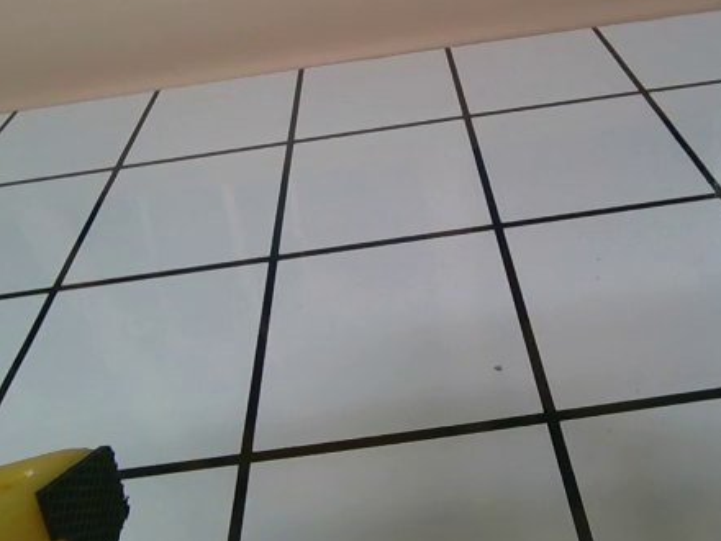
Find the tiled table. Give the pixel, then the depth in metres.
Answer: [385, 318], 0.253 m
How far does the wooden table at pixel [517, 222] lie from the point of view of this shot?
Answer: I can't answer that: there isn't a wooden table in the photo.
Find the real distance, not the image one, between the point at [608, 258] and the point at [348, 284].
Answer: 0.107 m
